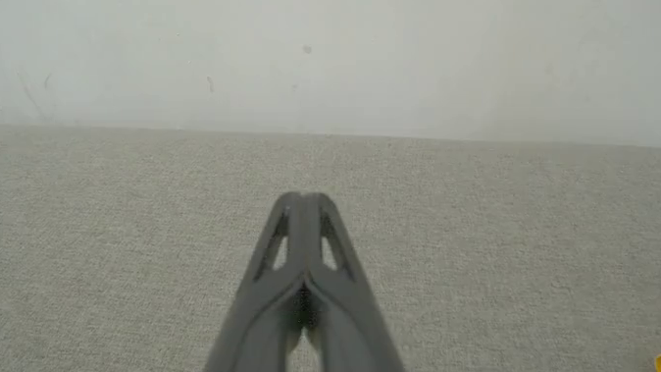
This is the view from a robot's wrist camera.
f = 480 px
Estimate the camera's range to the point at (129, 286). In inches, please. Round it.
11 inches.
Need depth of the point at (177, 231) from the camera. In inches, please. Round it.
13 inches.
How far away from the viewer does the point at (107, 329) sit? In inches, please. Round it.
10 inches.
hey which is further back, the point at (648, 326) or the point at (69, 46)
The point at (69, 46).
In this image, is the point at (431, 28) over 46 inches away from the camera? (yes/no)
No.
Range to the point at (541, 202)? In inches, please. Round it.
14 inches.
